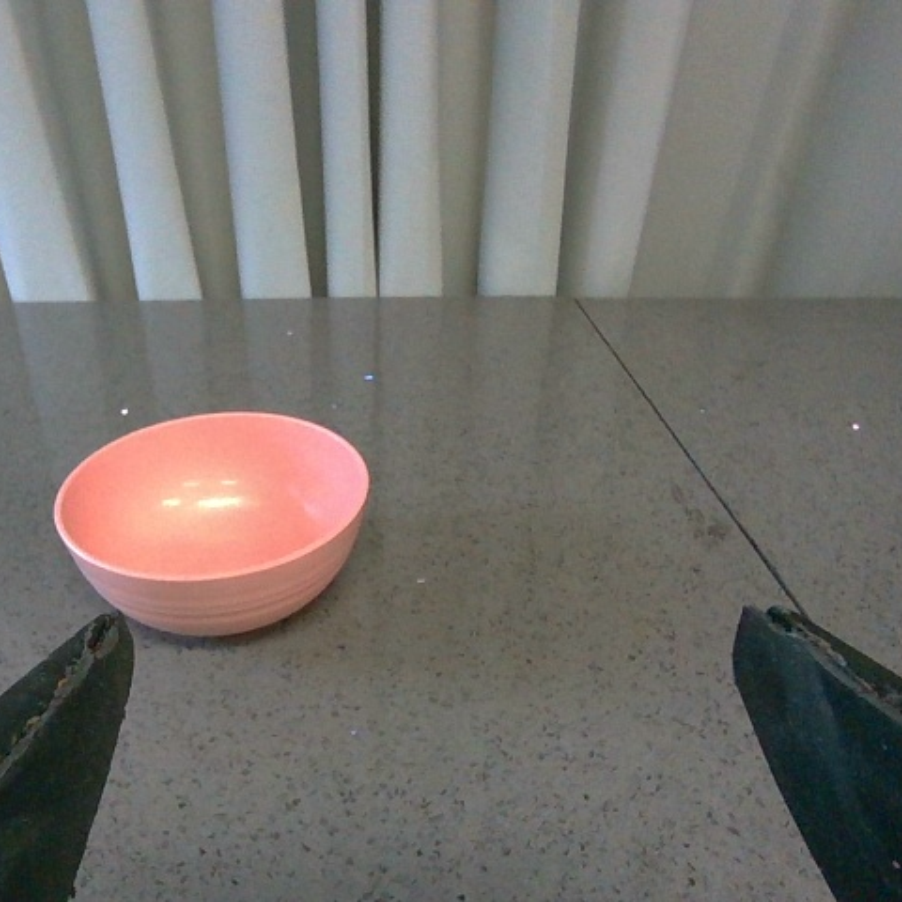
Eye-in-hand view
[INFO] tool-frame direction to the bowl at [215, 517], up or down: Down
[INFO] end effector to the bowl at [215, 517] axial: 25.6 centimeters
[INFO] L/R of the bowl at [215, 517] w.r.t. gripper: Left
